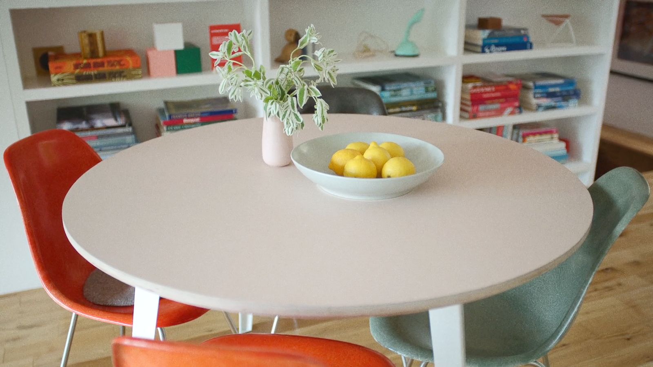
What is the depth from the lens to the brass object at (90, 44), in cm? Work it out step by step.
Edge pixels: (92, 30), (92, 58)
True span parallel to the image plane: about 11.3 cm
Apparent span = 58 - 30 = 28 px
Focal length: about 600 px
Distance from the camera = focal length * true span / apparent span = 600 * 11.3 / 28 = 242.1 cm
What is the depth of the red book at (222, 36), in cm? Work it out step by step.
Edge pixels: (213, 24), (213, 70)
True span parallel to the image plane: about 19.8 cm
Apparent span = 70 - 24 = 46 px
Distance from the camera = focal length * true span / apparent span = 600 * 19.8 / 46 = 258.3 cm
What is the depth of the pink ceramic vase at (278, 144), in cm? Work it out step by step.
Edge pixels: (276, 117), (275, 167)
True span parallel to the image plane: about 12.6 cm
Apparent span = sqrt((276 - 275)^2 + (167 - 117)^2) = 50 px
Distance from the camera = focal length * true span / apparent span = 600 * 12.6 / 50 = 151.2 cm
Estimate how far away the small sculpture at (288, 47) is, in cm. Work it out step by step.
Edge pixels: (294, 29), (281, 64)
True span parallel to the image plane: about 17.5 cm
Apparent span = sqrt((294 - 281)^2 + (64 - 29)^2) = 37 px
Distance from the camera = focal length * true span / apparent span = 600 * 17.5 / 37 = 283.8 cm
